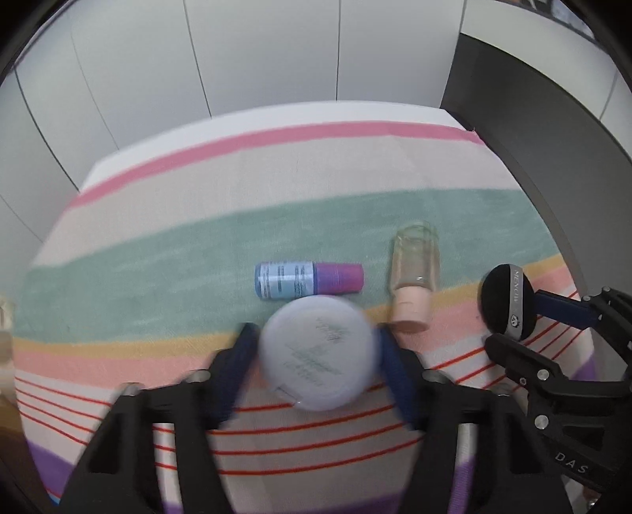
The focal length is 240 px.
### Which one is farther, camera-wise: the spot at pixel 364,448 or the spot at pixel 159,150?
the spot at pixel 159,150

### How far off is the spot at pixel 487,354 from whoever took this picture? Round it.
12cm

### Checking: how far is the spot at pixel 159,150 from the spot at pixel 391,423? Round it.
34cm

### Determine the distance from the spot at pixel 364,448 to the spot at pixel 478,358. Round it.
9cm

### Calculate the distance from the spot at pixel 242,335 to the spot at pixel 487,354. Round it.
14cm

